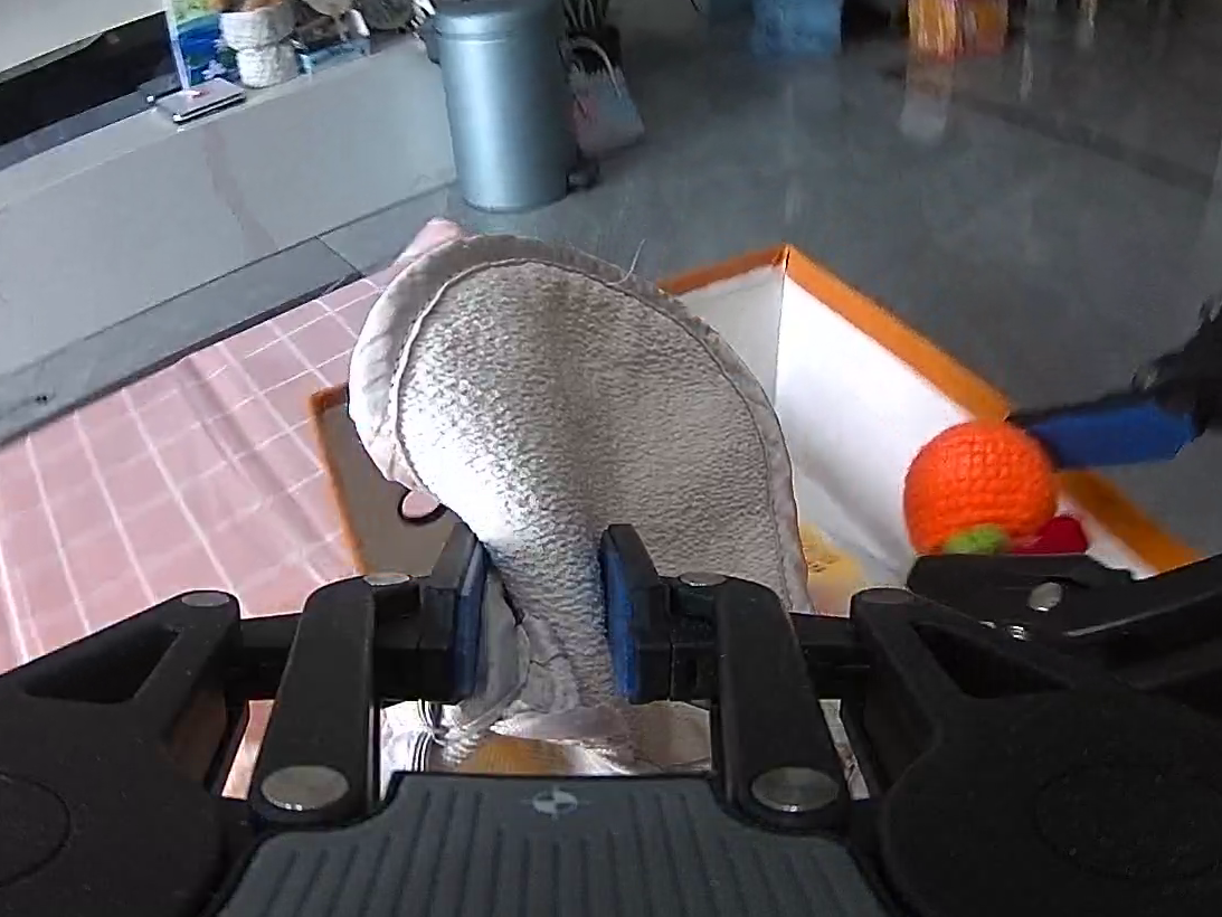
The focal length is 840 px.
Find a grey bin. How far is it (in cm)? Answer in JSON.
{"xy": [508, 96], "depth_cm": 147.1}
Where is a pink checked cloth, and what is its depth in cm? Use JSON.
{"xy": [186, 480], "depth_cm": 42.0}
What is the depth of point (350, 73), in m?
1.490
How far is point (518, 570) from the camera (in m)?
0.135
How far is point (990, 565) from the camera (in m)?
0.152
